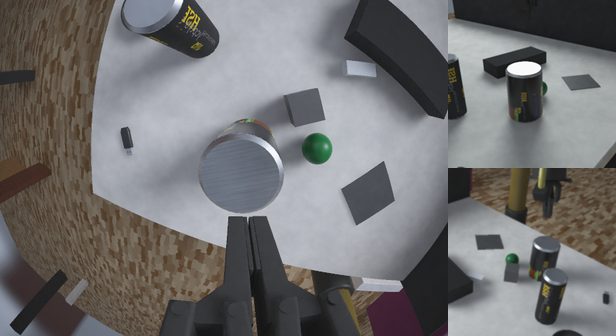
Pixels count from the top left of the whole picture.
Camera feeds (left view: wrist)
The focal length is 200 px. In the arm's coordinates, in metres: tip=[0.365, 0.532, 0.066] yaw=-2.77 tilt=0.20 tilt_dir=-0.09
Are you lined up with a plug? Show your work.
Plug: pixel (126, 140)
Spot straight below the gripper: (253, 172)
Offset right in the image ~ -0.199 m
Offset up in the image ~ -0.003 m
Image right, in the arm's axes = (cos(yaw), sin(yaw)) = (cos(-2.77), sin(-2.77)) = (-0.932, -0.363)
Image up, in the arm's axes = (-sin(yaw), cos(yaw)) = (0.363, -0.932)
Move = offset right * image right + offset up * image up = -0.199 * (-0.932, -0.363) + (-0.003) * (0.363, -0.932) = (0.184, 0.075) m
New position = tip + move = (0.365, 0.532) + (0.184, 0.075) = (0.549, 0.607) m
Length of the move = sqrt(0.184**2 + 0.075**2) = 0.199 m
Lined up (within 0.02 m)? 0.199 >= 0.02, so no
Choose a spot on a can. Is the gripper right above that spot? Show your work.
Can: pixel (242, 168)
Spot straight below the gripper: (253, 172)
Offset right in the image ~ -0.009 m
Offset up in the image ~ 0.004 m
Image right, in the arm's axes = (cos(yaw), sin(yaw)) = (cos(-2.77), sin(-2.77)) = (-0.932, -0.363)
Image up, in the arm's axes = (-sin(yaw), cos(yaw)) = (0.363, -0.932)
Move = offset right * image right + offset up * image up = -0.009 * (-0.932, -0.363) + 0.004 * (0.363, -0.932) = (0.010, 0.000) m
New position = tip + move = (0.365, 0.532) + (0.010, 0.000) = (0.375, 0.532) m
Length of the move = sqrt(0.010**2 + 0.000**2) = 0.010 m
Lined up (within 0.02 m)? 0.010 < 0.02, so yes
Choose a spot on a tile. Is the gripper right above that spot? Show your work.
Tile: pixel (369, 193)
Spot straight below the gripper: (253, 172)
Offset right in the image ~ 0.187 m
Offset up in the image ~ -0.063 m
Image right, in the arm's axes = (cos(yaw), sin(yaw)) = (cos(-2.77), sin(-2.77)) = (-0.932, -0.363)
Image up, in the arm's axes = (-sin(yaw), cos(yaw)) = (0.363, -0.932)
Move = offset right * image right + offset up * image up = 0.187 * (-0.932, -0.363) + (-0.063) * (0.363, -0.932) = (-0.197, -0.009) m
New position = tip + move = (0.365, 0.532) + (-0.197, -0.009) = (0.168, 0.523) m
Length of the move = sqrt((-0.197)**2 + (-0.009)**2) = 0.197 m
Lined up (within 0.02 m)? 0.197 >= 0.02, so no
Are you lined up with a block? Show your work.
Block: pixel (304, 107)
Spot straight below the gripper: (253, 172)
Offset right in the image ~ 0.052 m
Offset up in the image ~ 0.053 m
Image right, in the arm's axes = (cos(yaw), sin(yaw)) = (cos(-2.77), sin(-2.77)) = (-0.932, -0.363)
Image up, in the arm's axes = (-sin(yaw), cos(yaw)) = (0.363, -0.932)
Move = offset right * image right + offset up * image up = 0.052 * (-0.932, -0.363) + 0.053 * (0.363, -0.932) = (-0.029, -0.068) m
New position = tip + move = (0.365, 0.532) + (-0.029, -0.068) = (0.336, 0.464) m
Length of the move = sqrt((-0.029)**2 + (-0.068)**2) = 0.074 m
Lined up (within 0.02 m)? 0.074 >= 0.02, so no
